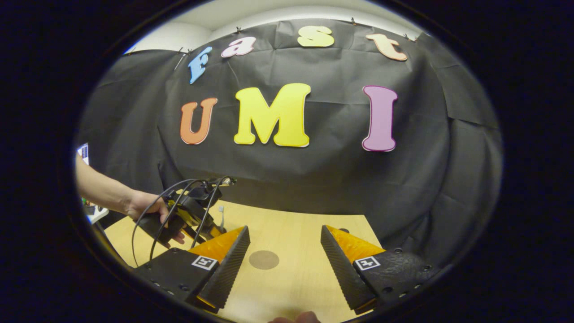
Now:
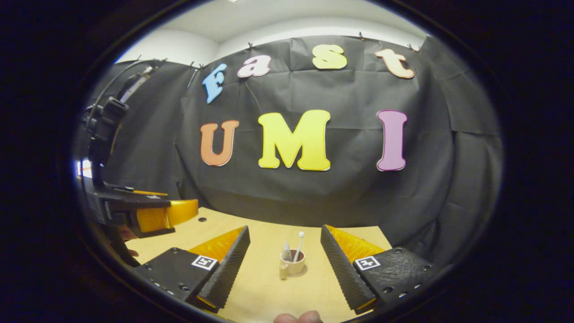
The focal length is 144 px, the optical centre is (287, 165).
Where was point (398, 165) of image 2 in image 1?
[387, 146]
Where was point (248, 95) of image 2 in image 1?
[229, 73]
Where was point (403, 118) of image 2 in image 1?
[393, 96]
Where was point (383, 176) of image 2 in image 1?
[369, 157]
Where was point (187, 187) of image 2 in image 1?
[167, 168]
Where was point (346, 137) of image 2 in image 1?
[328, 111]
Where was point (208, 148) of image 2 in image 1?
[187, 126]
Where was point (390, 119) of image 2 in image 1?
[378, 95]
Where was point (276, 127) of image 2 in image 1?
[252, 101]
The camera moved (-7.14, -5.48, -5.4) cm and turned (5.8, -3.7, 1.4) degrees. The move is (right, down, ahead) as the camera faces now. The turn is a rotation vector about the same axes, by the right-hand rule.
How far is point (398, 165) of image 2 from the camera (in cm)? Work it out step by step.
Same point in image 1: (387, 146)
Lens distortion: too large to triangulate
Depth by eye: about 52.4 cm
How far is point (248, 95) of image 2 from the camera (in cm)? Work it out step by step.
Same point in image 1: (229, 73)
Lens distortion: too large to triangulate
Depth by eye: about 74.1 cm
